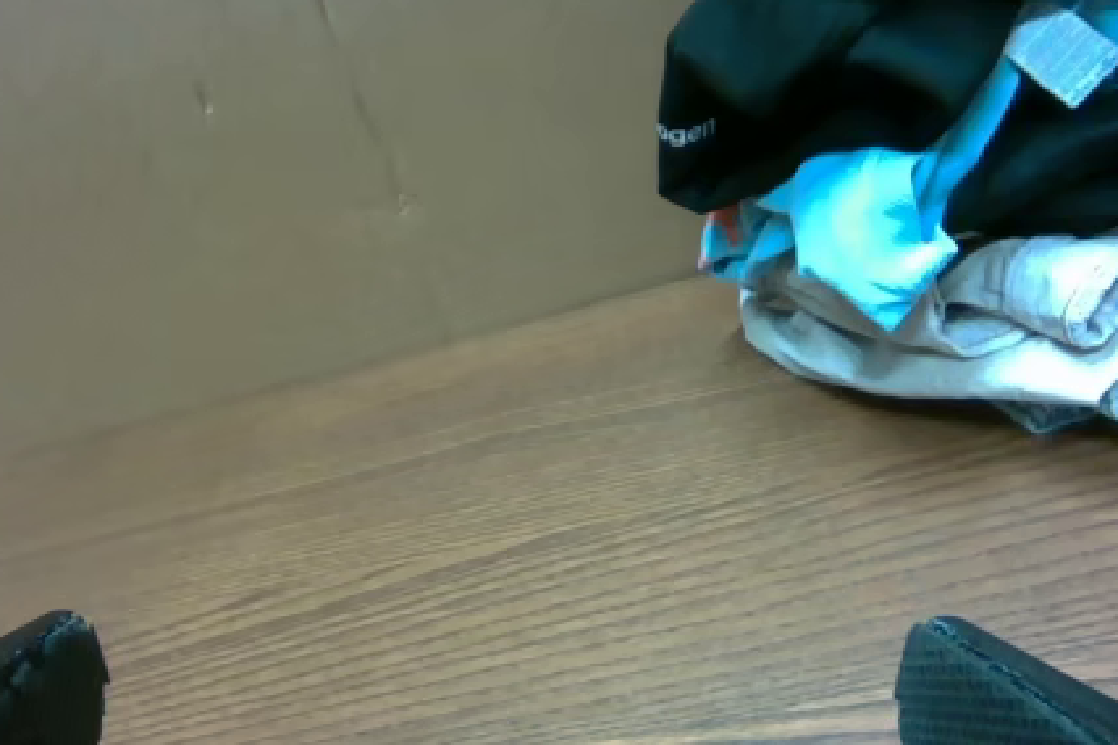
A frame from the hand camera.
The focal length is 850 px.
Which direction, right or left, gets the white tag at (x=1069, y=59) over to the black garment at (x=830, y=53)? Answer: Left
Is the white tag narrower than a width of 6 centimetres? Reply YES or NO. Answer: YES
